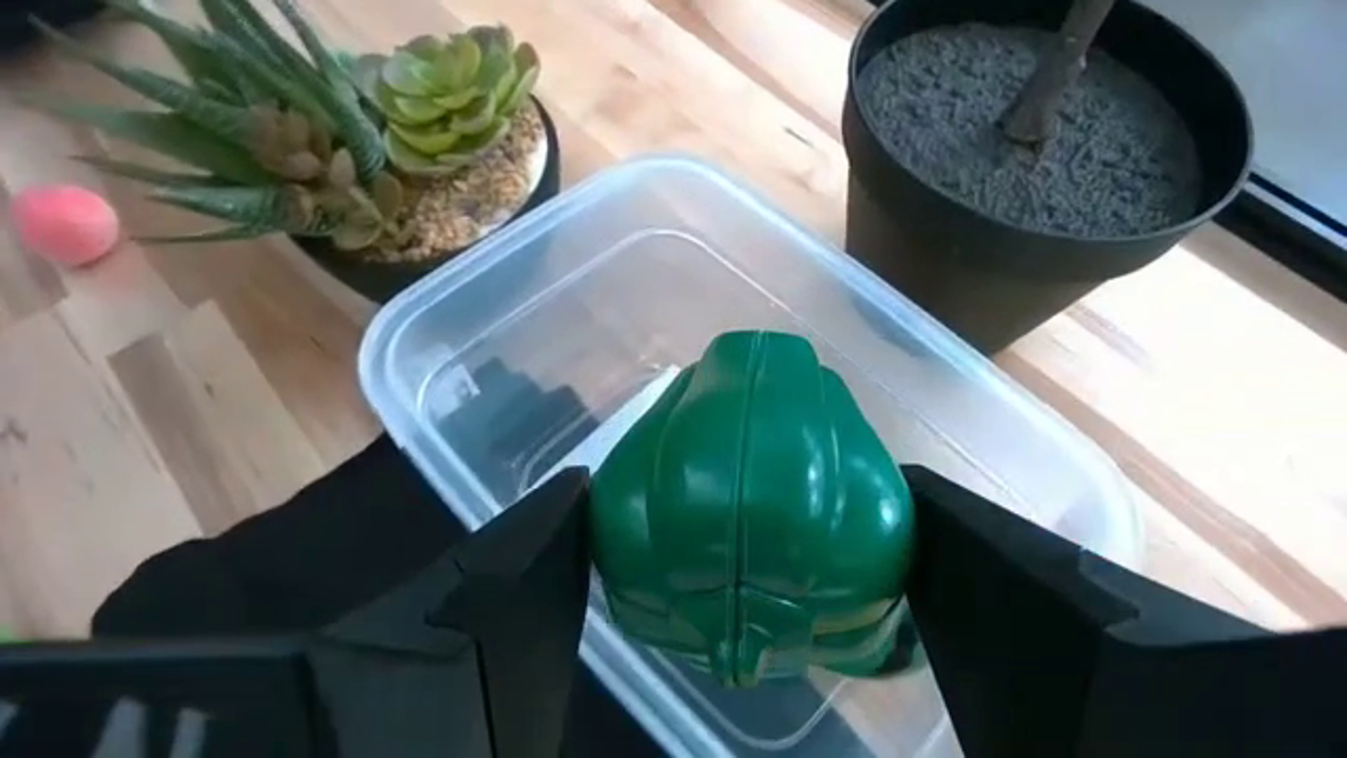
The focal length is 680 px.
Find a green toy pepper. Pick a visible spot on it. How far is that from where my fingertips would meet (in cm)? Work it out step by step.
Where the fingertips would meet: at (753, 496), depth ≈ 10.9 cm
Green toy pepper: at (750, 497), depth ≈ 8.3 cm
Forward = object depth - fingertip depth = 8.3 - 10.9 = -2.6 cm
Right of the fingertips ≈ -0.3 cm
Down from the fingertips ≈ -0.4 cm
Distance = √(forward² + right² + down²) = √((-2.6)² + (-0.3)² + (-0.4)²) = 2.6 cm
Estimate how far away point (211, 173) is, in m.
0.208
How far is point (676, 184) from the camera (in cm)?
21.3
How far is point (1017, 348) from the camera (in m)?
0.282
